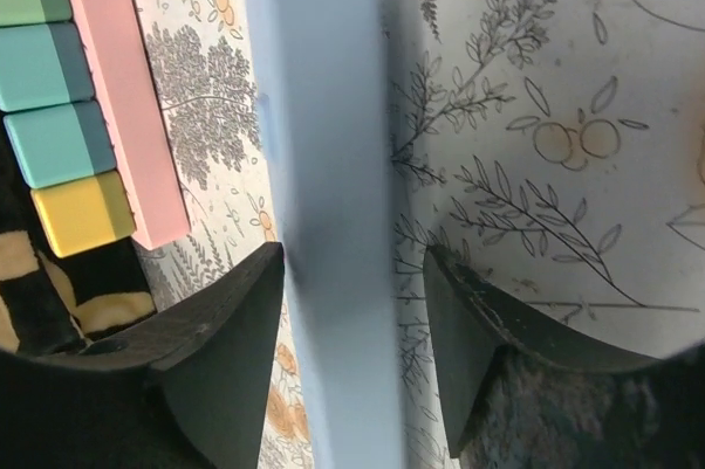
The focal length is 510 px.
Q1. Am I to the right of the flowered table cover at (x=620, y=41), meaning I should slide left?
A1. no

Q2. Figure out whether the pink power strip at (x=113, y=29) lies left or right of the hand.
A2. left

Q3. Approach-axis distance from fingertips to the pale blue power strip at (x=313, y=7), please. Use cm.
A3. 2.7cm

Q4. how far forward must the claw go to be level with the pink power strip at (x=113, y=29)
Use cm.
A4. 15.7cm

Q5. How far do I shift left or right to line up with the pale blue power strip at (x=313, y=7)? Use cm.
A5. left 0.9cm

Q6. For this image, determine the depth of the flowered table cover. Use cm.
A6. 9.4cm

